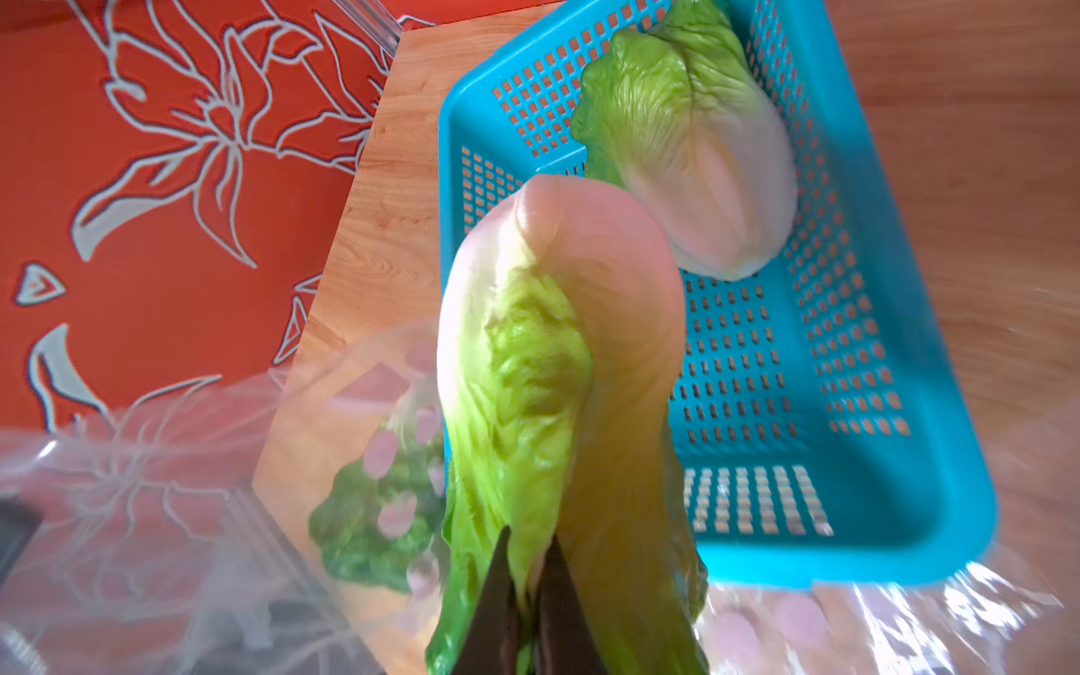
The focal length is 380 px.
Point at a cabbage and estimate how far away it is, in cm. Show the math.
Location: (676, 122)
Edge pixels: (622, 31), (751, 274)
Apparent size = √((751 − 622)² + (274 − 31)²) = 275 px
Actual size ≈ 17.6 cm
Distance = focal length × actual size ÷ apparent size = 380 × 17.6 ÷ 275 = 24.3 cm
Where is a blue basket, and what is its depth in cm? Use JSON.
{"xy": [838, 486], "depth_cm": 19.9}
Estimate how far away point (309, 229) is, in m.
0.60
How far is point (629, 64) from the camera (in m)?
0.25
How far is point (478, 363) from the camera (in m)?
0.09
